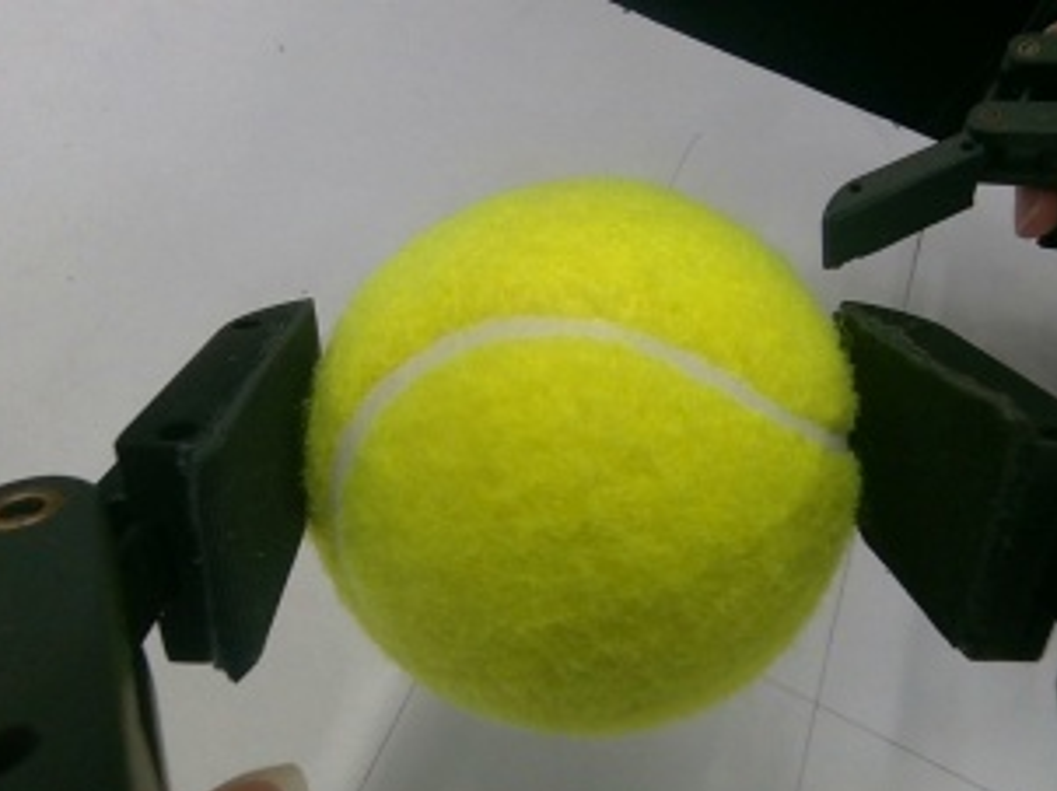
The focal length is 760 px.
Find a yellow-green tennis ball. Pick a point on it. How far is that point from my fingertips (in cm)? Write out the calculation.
Where the fingertips would meet: pixel (558, 387), depth ≈ 10.8 cm
Yellow-green tennis ball: pixel (582, 477), depth ≈ 8.1 cm
Ahead = object depth − fingertip depth = 8.1 − 10.8 = -2.7 cm
Right of the fingertips ≈ 0.1 cm
Down from the fingertips ≈ 1.1 cm
Distance = √(ahead² + right² + down²) = √((-2.7)² + 0.1² + 1.1²) = 2.9 cm
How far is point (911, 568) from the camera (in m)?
0.09
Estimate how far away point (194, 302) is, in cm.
21.6
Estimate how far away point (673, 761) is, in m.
0.18
